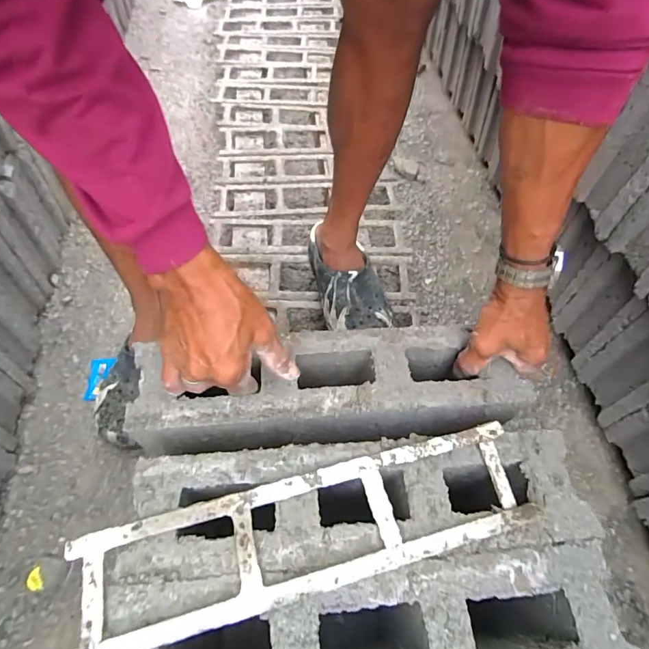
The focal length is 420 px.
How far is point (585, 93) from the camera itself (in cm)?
27.2

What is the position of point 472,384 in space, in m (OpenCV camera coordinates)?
(0.152, 0.061, 0.439)

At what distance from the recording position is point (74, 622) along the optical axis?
521mm

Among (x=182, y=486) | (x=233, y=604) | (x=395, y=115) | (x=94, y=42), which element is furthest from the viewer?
(x=395, y=115)

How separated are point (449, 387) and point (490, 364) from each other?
0.187 feet

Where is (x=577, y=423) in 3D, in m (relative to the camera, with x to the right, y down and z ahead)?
(0.405, 0.158, 0.691)

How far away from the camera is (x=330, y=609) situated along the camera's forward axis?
1.067 ft

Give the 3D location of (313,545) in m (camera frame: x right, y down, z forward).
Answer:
(-0.010, 0.179, 0.344)

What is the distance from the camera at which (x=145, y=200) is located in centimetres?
27.9

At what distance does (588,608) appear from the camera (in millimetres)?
339

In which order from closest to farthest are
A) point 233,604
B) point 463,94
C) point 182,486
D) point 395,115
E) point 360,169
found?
point 233,604 < point 182,486 < point 395,115 < point 360,169 < point 463,94

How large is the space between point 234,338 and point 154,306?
35.0 centimetres

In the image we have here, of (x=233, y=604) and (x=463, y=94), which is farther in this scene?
(x=463, y=94)

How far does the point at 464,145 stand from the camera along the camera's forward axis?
1.065 meters

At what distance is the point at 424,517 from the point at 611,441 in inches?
17.05

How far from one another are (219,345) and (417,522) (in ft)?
0.730

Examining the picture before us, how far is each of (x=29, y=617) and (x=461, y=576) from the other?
53.5 centimetres

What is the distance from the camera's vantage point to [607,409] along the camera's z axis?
633mm

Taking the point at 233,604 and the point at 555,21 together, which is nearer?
the point at 555,21

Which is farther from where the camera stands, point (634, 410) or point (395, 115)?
point (634, 410)

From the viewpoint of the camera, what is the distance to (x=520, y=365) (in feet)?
1.445

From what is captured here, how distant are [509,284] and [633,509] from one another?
44.6 cm

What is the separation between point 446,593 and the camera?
13.23 inches
